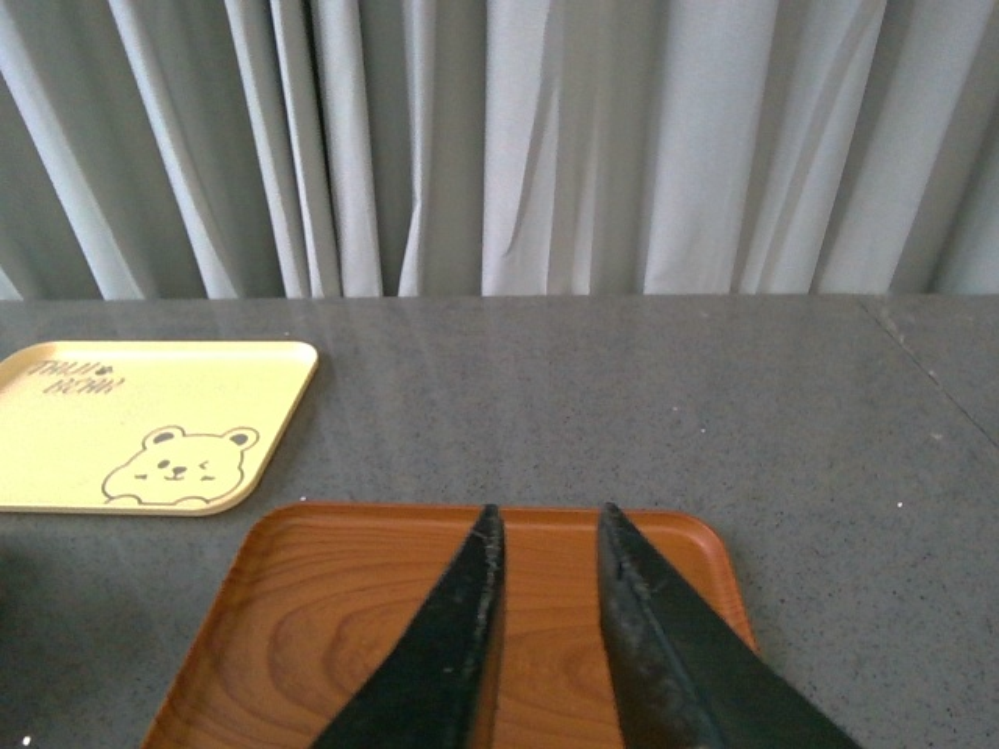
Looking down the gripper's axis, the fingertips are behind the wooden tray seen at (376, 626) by 16 cm.
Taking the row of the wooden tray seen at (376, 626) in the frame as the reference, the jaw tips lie above it.
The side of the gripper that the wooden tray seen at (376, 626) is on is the left.
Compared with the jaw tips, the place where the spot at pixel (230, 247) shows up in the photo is higher.
